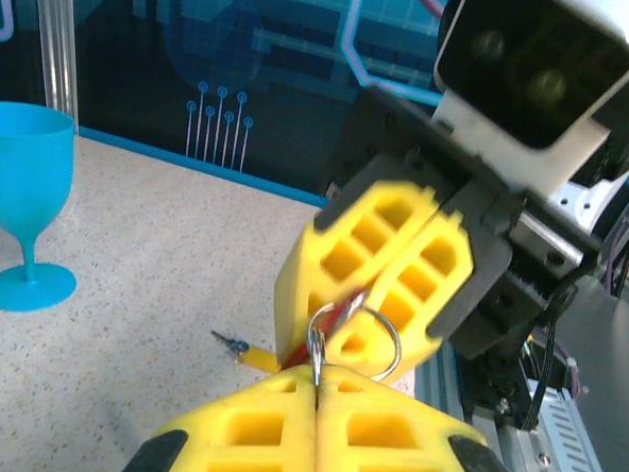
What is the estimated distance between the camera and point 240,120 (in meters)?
0.740

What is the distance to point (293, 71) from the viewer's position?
2.251 feet

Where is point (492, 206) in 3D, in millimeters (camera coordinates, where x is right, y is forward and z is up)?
(57, 132, 9)

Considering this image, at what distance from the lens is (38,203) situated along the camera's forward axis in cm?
33.2

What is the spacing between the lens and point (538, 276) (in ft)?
0.490

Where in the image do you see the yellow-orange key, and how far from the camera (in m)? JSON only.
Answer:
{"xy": [254, 355], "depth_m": 0.381}

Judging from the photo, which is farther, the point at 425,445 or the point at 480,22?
the point at 480,22

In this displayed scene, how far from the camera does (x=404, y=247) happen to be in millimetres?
122

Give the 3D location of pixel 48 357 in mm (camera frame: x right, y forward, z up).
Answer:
(-218, 333, -100)

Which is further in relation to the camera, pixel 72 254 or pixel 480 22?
pixel 72 254

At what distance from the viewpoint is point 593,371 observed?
1.569 feet

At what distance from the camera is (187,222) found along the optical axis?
22.34 inches

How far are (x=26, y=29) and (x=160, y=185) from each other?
1.178ft

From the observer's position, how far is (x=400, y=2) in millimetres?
613

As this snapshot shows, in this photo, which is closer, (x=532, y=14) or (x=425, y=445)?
(x=425, y=445)

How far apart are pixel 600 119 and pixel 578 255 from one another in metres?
0.050

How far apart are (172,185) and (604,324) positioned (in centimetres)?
66.8

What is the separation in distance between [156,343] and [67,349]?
0.071 meters
